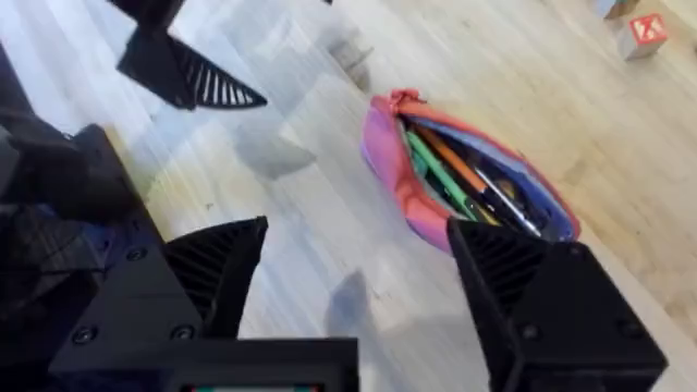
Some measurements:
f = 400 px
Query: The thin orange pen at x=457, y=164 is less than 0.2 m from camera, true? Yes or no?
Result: no
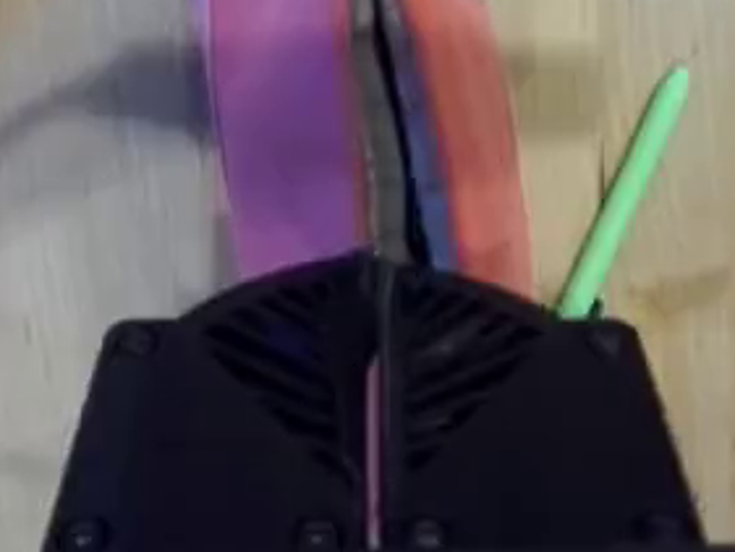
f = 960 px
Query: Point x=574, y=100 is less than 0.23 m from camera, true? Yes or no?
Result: no
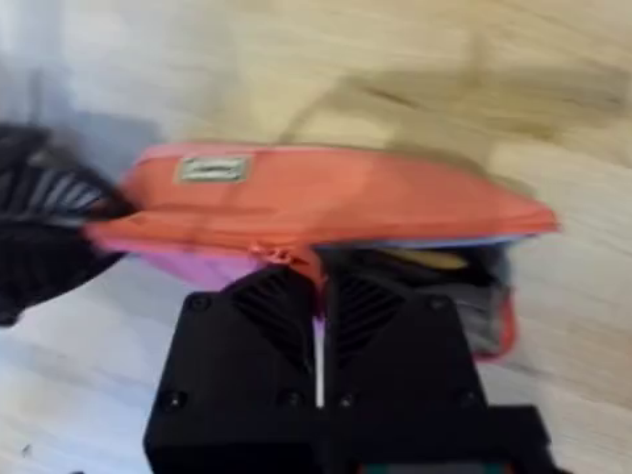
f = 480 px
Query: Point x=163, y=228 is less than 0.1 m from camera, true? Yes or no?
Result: no
